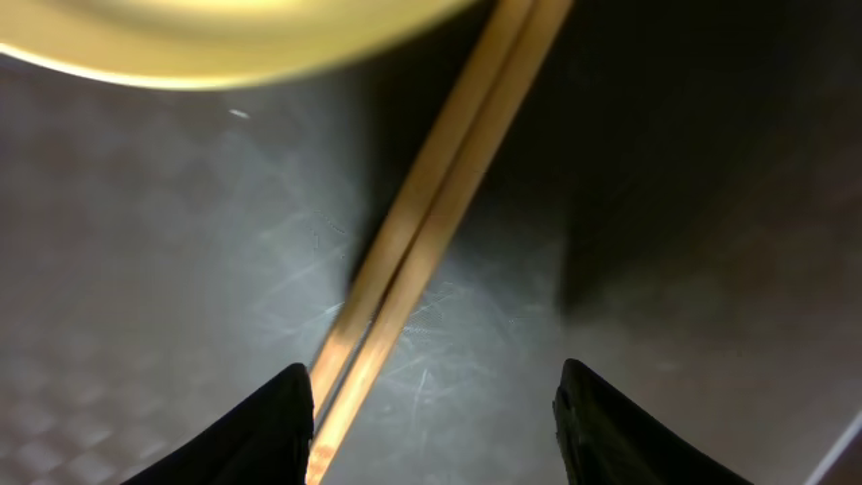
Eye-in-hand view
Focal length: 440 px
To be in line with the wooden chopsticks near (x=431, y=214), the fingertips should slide 1 millimeter right.
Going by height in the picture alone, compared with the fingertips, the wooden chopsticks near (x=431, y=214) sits higher.
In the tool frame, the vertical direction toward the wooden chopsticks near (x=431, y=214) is up.
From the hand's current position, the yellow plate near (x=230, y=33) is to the left.
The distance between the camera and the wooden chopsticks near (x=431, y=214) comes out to 104 millimeters.
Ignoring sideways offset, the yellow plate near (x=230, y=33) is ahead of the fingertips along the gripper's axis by 30 millimeters.
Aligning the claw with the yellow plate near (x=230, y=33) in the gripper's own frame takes 41 millimeters left and 73 millimeters up.
